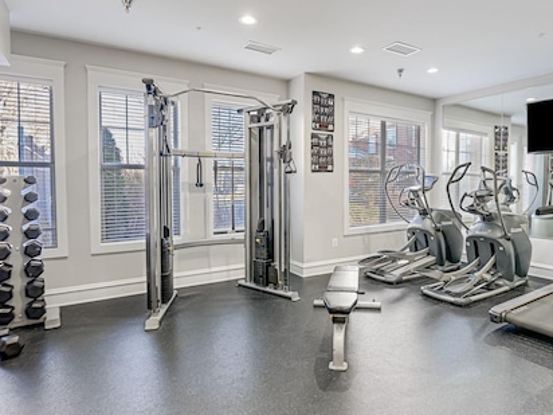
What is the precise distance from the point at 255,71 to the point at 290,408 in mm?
4374

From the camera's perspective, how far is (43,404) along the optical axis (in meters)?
2.60

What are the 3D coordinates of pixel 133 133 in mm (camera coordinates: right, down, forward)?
(-1705, -908, 4768)

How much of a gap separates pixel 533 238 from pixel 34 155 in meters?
6.64

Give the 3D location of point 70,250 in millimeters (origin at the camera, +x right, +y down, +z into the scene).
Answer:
(-2271, 479, 4516)

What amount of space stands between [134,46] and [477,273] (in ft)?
16.2

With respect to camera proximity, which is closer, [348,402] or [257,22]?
[348,402]

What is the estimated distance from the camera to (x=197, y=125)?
5.04 metres

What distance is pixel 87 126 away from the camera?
4.51 meters

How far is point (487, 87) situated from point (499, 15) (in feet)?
9.56

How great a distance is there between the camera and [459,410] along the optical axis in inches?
85.6

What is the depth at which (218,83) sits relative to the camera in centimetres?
516

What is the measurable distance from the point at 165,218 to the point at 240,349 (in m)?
1.74

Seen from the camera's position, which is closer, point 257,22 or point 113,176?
point 257,22

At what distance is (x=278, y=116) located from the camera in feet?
14.9

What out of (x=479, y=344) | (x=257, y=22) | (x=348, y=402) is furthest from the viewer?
(x=257, y=22)

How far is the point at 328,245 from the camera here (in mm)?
5633

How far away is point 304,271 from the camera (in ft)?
17.8

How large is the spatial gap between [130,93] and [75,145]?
880mm

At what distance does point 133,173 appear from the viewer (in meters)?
4.80

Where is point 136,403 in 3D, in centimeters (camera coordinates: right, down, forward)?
(-87, 125, 252)

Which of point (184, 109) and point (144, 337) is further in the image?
point (184, 109)

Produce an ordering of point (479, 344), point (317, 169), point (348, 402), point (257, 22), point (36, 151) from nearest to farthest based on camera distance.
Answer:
point (348, 402)
point (479, 344)
point (257, 22)
point (36, 151)
point (317, 169)
